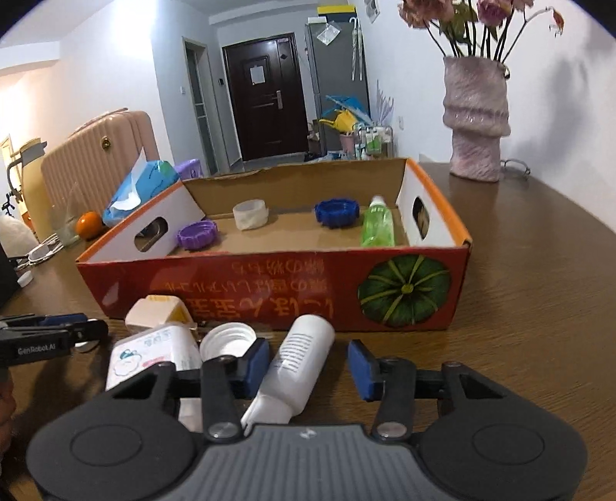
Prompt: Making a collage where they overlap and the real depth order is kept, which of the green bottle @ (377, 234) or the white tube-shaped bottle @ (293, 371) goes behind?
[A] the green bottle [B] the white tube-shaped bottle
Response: [A]

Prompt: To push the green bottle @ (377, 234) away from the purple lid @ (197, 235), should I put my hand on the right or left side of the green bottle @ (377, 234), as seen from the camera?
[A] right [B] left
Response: [B]

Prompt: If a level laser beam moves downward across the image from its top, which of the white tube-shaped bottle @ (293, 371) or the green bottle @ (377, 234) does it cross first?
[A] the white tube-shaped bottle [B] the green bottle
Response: [B]

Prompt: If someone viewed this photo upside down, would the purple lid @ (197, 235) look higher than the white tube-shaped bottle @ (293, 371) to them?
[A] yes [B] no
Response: [B]

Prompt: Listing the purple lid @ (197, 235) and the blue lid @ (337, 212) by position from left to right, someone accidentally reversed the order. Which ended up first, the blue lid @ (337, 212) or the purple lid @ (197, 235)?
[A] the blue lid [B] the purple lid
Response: [A]

